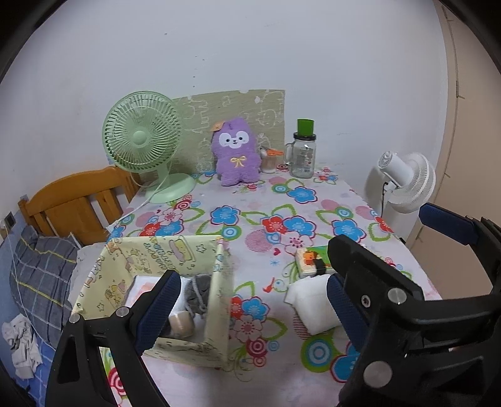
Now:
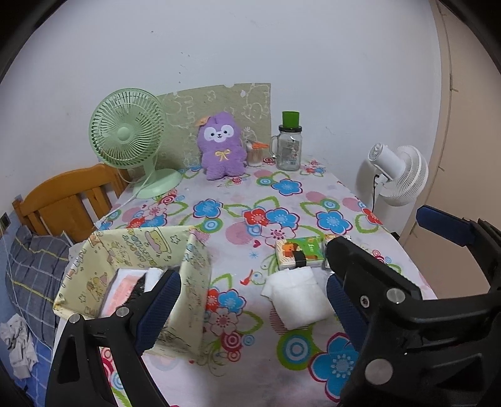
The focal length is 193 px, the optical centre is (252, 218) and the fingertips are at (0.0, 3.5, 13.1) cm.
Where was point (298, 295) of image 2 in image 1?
[320, 302]
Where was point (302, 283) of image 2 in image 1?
[323, 290]
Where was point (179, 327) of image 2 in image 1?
[215, 337]
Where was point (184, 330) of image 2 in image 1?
[219, 339]
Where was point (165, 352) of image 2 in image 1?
[196, 361]
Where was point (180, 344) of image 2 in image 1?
[215, 354]
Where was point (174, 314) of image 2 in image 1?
[210, 324]
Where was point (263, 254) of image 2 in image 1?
[284, 262]
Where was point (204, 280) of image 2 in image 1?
[230, 288]
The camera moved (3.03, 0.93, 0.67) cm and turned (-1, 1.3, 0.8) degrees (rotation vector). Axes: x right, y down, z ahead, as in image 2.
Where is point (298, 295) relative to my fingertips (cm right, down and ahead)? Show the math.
Same point in image 1: (320, 302)
Lens distortion: too large to triangulate
Depth by eye ≈ 23.9 cm
Right of the camera ≈ 6.2 cm
Down from the camera ≈ 10.3 cm
Offset = (right, down, depth) − fingertips = (6.2, 10.3, 23.9) − (0.0, 3.5, 13.1) = (6.2, 6.8, 10.8) cm
Between the fingers? no
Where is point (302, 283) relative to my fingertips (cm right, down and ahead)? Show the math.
Same point in image 1: (323, 290)
Lens distortion: too large to triangulate
Depth by eye ≈ 25.7 cm
Right of the camera ≈ 7.1 cm
Down from the camera ≈ 9.1 cm
Offset = (right, down, depth) − fingertips = (7.1, 9.1, 25.7) − (0.0, 3.5, 13.1) = (7.1, 5.6, 12.6) cm
Between the fingers? no
